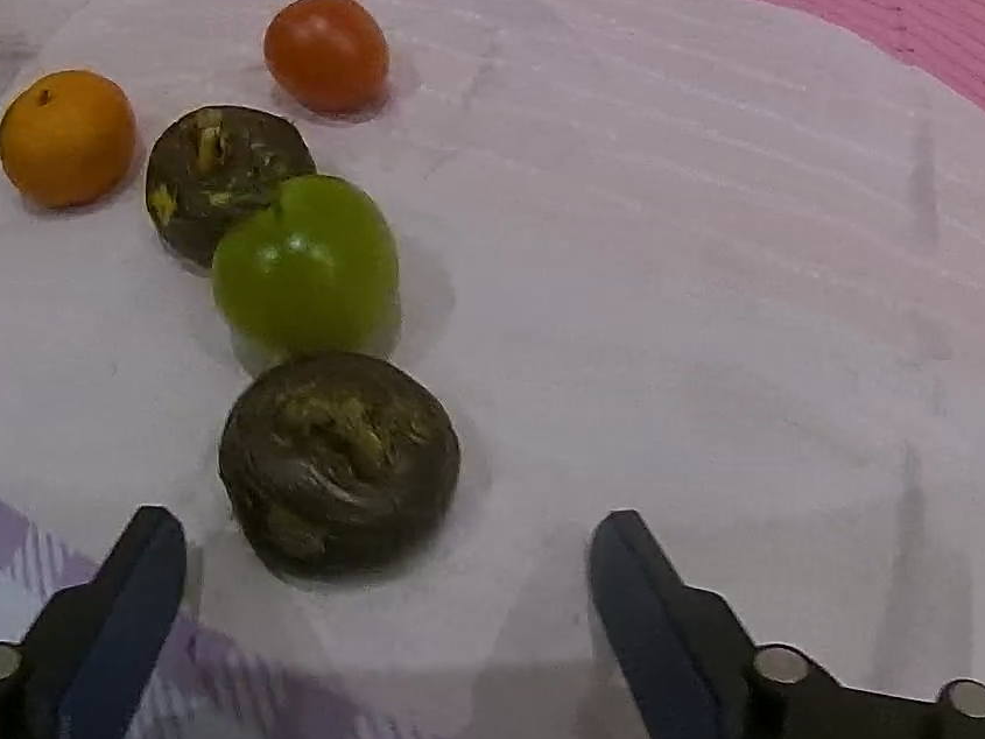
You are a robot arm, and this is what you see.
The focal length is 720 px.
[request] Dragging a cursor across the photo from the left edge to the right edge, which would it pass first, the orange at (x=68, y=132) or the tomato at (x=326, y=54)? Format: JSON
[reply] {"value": "the orange"}
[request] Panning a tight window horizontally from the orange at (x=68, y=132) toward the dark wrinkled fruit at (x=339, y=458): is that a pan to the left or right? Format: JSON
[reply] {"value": "right"}
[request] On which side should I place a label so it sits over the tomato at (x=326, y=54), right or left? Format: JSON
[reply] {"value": "left"}
